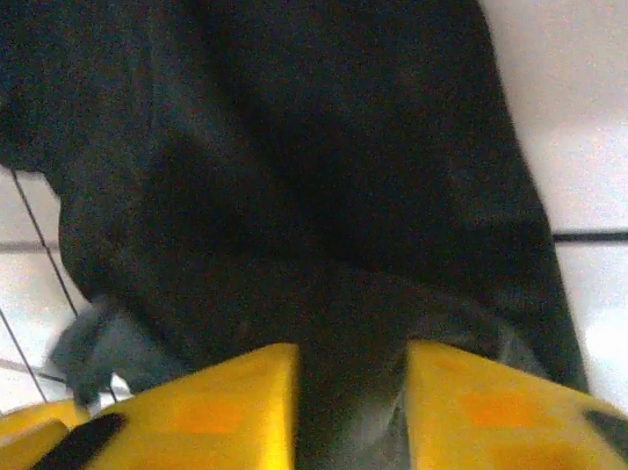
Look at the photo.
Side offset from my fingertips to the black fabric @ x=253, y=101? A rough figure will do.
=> left: 3cm
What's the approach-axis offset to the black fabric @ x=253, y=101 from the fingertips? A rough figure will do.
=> around 8cm
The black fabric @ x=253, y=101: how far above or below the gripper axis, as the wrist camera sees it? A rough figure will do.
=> up: 3cm
